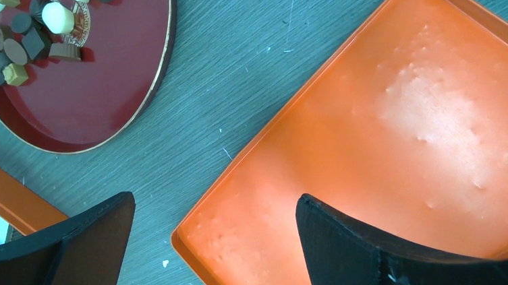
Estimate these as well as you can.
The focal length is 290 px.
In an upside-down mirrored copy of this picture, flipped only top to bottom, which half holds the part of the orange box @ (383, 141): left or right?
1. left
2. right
2. right
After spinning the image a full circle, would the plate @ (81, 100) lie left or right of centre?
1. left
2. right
1. left
